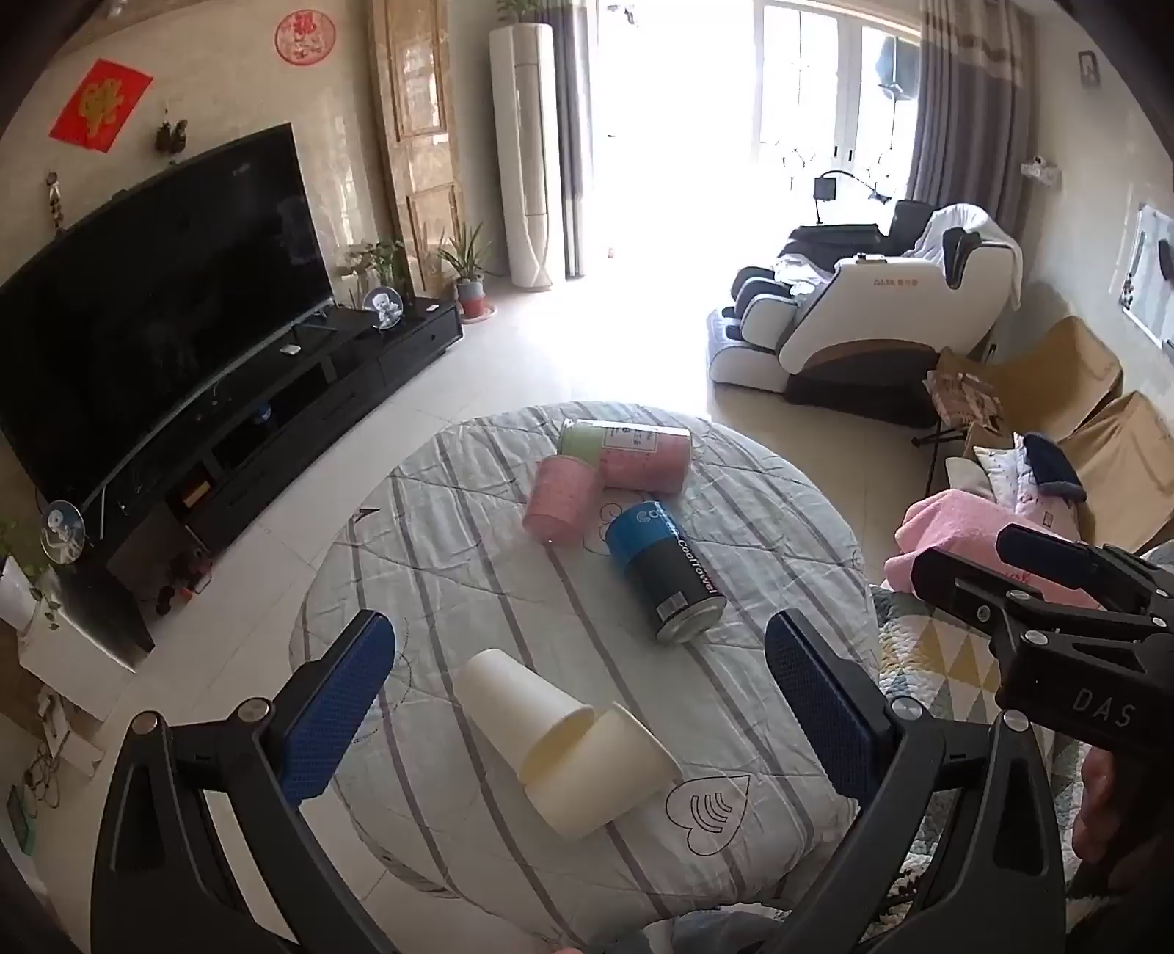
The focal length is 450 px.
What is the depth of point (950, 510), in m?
0.640
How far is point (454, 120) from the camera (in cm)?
175.5
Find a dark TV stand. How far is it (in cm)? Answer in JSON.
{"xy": [238, 445], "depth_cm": 131.5}
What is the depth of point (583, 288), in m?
2.614
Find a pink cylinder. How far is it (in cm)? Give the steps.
Position in the image: (564, 494)
Endpoints: (551, 542), (575, 457)
Size in the image = sqrt((575 - 551)^2 + (542 - 457)^2) = 88 px
True size ≈ 8.3 cm
Depth = focal length * true size / size in the image = 450 * 8.3 / 88 = 42.4 cm
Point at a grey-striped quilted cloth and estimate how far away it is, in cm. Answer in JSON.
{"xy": [438, 551], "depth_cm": 42.9}
